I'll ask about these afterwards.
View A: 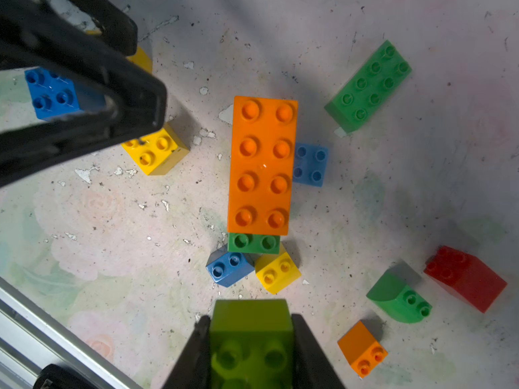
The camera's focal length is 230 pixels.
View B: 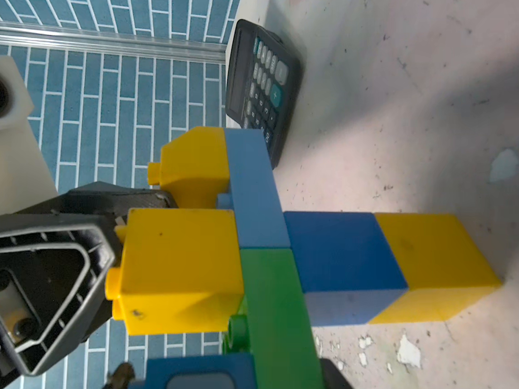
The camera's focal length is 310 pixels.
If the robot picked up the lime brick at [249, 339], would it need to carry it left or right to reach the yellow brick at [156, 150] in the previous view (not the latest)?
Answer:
left
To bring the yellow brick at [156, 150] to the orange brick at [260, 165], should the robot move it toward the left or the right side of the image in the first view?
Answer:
right
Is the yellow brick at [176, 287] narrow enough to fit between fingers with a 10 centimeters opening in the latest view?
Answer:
yes
